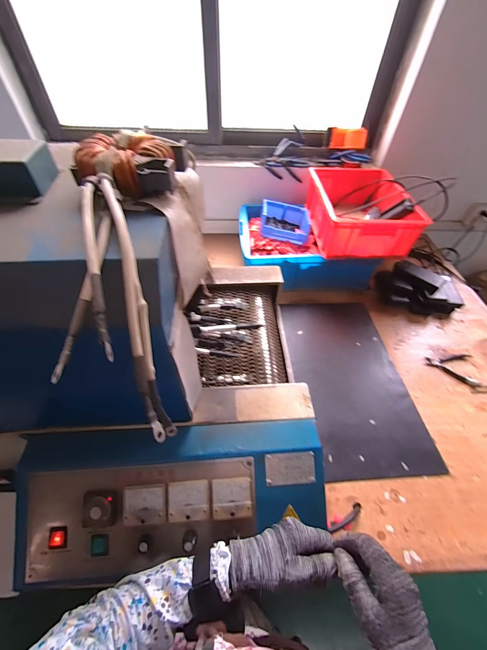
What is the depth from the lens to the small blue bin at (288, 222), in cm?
100.5
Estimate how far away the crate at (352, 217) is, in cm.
94.8
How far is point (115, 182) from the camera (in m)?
0.240
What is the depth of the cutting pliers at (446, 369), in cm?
81.6
